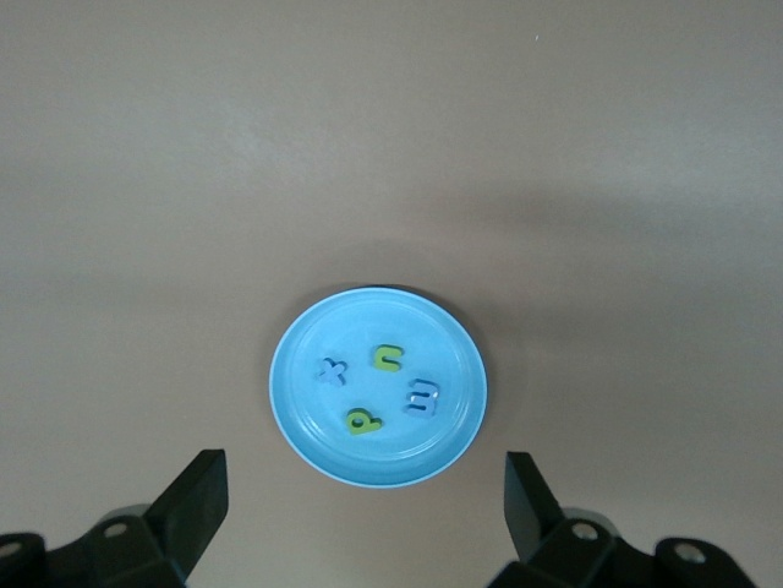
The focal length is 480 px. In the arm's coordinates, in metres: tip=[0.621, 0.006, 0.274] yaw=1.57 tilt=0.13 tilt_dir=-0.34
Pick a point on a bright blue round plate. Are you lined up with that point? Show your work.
Bright blue round plate: at (379, 379)
Spot straight below the gripper: (397, 304)
Gap right in the image: about -0.018 m
Gap up in the image: about -0.075 m
Image right, in the arm's axes = (cos(yaw), sin(yaw)) = (cos(1.57), sin(1.57)) = (0.001, 1.000)
Image up, in the arm's axes = (-sin(yaw), cos(yaw)) = (-1.000, 0.001)
Move = gap right * image right + gap up * image up = -0.018 * (0.001, 1.000) + (-0.075) * (-1.000, 0.001) = (0.075, -0.018) m
New position = tip + move = (0.621, 0.006) + (0.075, -0.018) = (0.696, -0.012) m
Length of the move = sqrt(0.075^2 + (-0.018)^2) = 0.077 m
Lined up (within 0.02 m)? 0.077 >= 0.02, so no
